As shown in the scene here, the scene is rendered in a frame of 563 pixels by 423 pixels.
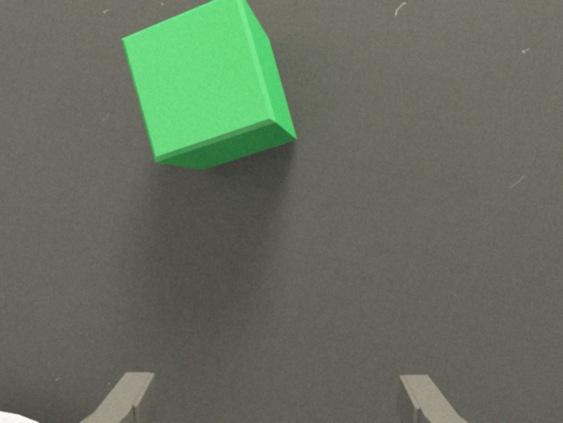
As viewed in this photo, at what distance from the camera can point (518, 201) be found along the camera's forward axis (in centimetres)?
15.6

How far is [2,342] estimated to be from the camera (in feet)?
0.688

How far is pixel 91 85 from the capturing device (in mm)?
192

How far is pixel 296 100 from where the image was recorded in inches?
6.77

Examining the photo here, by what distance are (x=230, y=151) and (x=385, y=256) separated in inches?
3.11

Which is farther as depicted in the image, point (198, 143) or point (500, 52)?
point (500, 52)

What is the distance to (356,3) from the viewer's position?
165 millimetres

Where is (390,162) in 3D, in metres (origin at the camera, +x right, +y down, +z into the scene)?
(0.046, -0.021, 0.165)

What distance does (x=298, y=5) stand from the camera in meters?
0.170

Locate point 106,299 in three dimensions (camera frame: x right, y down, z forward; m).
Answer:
(-0.088, 0.044, 0.196)

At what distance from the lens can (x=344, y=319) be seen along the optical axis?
0.564ft

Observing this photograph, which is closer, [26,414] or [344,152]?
[344,152]

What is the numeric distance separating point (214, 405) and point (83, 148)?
14.1 centimetres

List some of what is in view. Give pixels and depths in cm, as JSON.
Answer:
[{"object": "block", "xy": [208, 86], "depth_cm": 13.2}]

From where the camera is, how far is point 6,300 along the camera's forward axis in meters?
0.208

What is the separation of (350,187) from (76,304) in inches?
5.91

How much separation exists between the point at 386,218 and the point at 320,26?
0.287ft

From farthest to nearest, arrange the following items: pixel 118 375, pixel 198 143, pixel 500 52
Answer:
1. pixel 118 375
2. pixel 500 52
3. pixel 198 143
